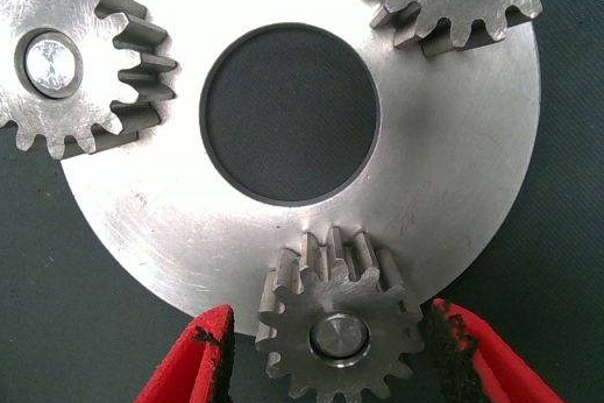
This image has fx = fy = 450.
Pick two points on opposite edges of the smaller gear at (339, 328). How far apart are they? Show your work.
Real span ~ 4.4 cm
Edges: (339, 230), (339, 393)
Apparent span = 393 - 230 = 163 px
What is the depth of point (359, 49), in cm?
12.0
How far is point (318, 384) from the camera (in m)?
0.112
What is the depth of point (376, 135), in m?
0.127
